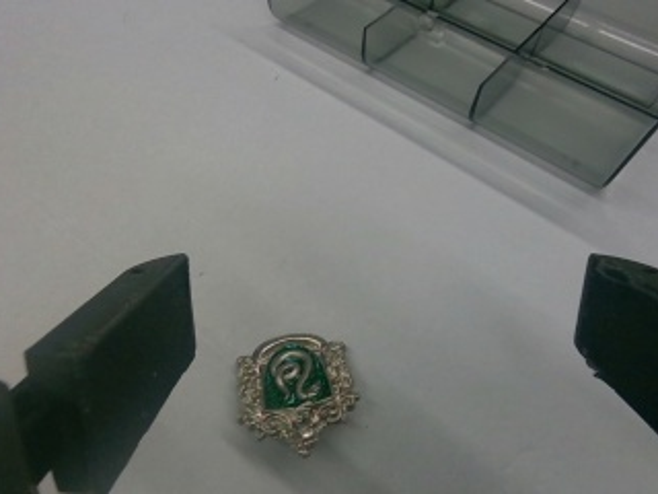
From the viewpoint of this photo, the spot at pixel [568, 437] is 131 mm away.
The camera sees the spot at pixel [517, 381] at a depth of 140 mm.
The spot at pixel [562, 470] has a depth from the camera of 126 mm.
